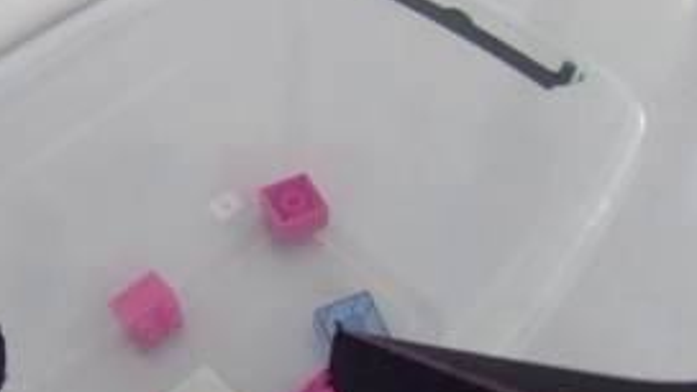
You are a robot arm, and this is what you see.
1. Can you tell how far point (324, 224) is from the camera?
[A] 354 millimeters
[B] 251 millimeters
[A] 354 millimeters
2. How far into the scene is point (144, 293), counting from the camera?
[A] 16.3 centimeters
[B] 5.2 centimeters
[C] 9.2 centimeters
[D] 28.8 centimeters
[D] 28.8 centimeters
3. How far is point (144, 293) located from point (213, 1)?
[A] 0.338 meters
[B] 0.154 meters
[B] 0.154 meters
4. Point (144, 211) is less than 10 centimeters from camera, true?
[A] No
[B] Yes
[A] No
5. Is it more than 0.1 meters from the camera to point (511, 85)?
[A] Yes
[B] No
[A] Yes
